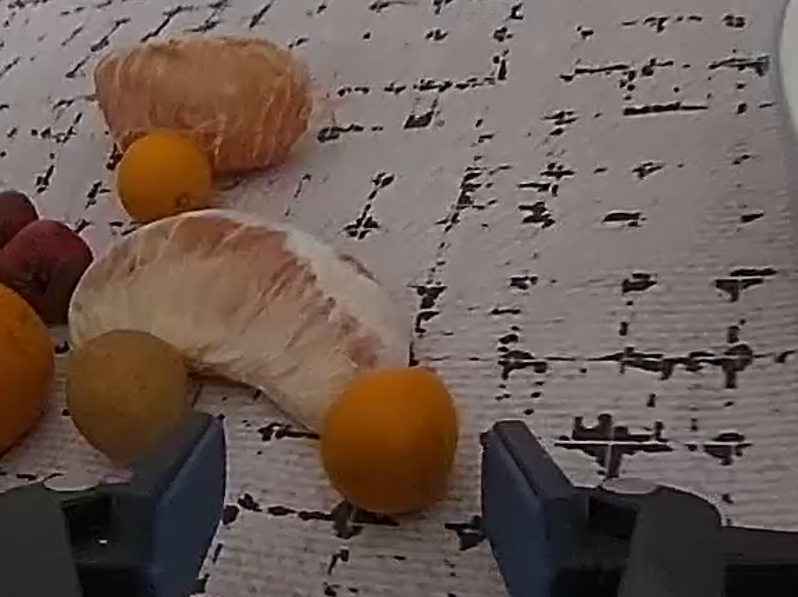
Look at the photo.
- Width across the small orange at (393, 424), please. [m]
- 0.023 metres
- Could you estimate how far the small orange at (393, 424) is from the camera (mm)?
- 170 millimetres
